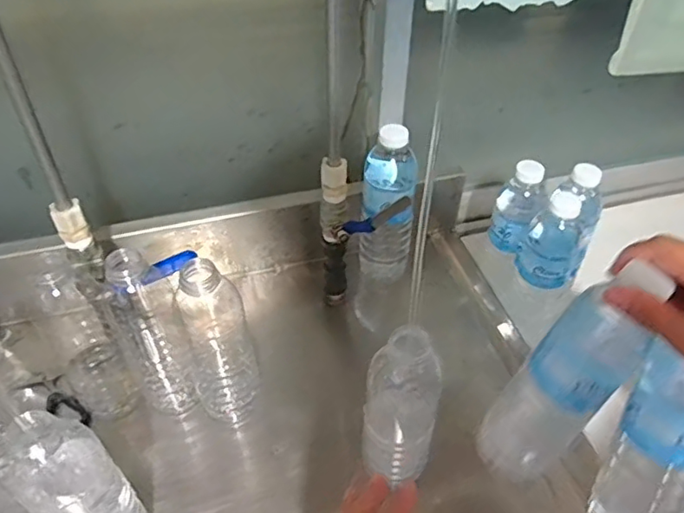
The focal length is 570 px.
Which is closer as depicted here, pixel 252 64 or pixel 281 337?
pixel 281 337

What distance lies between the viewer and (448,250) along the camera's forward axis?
78.7cm

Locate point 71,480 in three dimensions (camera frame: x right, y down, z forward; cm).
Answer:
(-19.1, 15.8, 41.5)

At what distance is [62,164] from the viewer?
69.0 cm

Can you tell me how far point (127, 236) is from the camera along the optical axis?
25.72 inches

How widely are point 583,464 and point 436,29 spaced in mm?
530

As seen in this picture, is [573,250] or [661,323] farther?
[573,250]

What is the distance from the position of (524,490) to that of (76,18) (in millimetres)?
766

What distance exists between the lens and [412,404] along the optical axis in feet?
1.494

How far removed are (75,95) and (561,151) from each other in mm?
632

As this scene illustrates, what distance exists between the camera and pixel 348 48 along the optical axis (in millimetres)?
638

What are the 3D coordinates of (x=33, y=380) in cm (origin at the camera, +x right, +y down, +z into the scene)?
(-32.7, 13.2, 62.5)

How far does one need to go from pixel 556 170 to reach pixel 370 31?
35.7cm

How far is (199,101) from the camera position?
84.6 cm

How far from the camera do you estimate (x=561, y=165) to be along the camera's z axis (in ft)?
2.676

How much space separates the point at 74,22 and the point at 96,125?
19.1cm

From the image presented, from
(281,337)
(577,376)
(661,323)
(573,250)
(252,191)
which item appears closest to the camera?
(661,323)

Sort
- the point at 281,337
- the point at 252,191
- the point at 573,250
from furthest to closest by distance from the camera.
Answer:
the point at 252,191 → the point at 281,337 → the point at 573,250

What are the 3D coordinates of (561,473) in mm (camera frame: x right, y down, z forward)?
(217, 214, 557)

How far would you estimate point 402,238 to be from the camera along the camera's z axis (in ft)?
2.335

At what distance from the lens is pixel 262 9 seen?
0.812m

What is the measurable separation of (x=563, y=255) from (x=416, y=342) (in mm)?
287

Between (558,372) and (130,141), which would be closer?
(558,372)
